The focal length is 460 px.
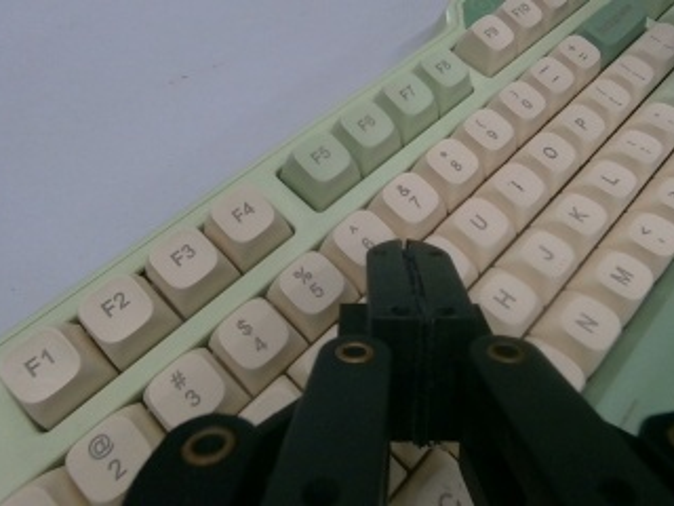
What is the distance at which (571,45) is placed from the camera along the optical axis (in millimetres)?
164

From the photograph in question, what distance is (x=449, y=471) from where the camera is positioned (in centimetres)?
9.7

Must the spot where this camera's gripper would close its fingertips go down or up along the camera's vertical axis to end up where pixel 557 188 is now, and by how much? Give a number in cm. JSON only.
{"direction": "up", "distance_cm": 2.8}

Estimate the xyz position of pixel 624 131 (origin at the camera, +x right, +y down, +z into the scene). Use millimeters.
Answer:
(97, -41, 149)

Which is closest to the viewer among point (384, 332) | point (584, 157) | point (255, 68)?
point (384, 332)

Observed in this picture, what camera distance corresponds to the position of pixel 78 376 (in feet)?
0.342

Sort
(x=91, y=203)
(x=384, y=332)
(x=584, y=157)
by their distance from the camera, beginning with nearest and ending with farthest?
(x=384, y=332) → (x=584, y=157) → (x=91, y=203)

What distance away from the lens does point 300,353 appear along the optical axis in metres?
0.113

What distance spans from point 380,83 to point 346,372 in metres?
0.117

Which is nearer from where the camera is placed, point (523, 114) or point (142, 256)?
point (142, 256)

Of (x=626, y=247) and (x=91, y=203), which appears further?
(x=91, y=203)

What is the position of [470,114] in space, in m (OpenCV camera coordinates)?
(0.045, -0.047, 0.153)

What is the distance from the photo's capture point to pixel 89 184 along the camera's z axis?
0.179m

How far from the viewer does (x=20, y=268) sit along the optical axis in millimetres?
161

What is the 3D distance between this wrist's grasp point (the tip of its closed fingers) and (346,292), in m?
0.013

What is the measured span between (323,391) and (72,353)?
0.234 ft

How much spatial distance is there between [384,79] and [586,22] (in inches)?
3.37

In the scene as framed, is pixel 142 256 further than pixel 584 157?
No

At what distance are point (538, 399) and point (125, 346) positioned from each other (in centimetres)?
9.1

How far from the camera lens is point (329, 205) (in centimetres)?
13.7

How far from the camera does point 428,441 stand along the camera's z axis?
0.075 metres

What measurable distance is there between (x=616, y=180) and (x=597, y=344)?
0.186 ft

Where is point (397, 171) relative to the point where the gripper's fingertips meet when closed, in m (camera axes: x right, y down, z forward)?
(0.004, -0.033, 0.027)

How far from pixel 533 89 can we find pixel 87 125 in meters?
0.177

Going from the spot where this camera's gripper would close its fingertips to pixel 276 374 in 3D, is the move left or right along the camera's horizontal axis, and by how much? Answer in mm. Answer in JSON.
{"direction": "left", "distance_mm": 29}

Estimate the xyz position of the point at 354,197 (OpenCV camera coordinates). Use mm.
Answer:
(5, -17, 136)

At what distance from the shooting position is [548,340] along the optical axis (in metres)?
0.112
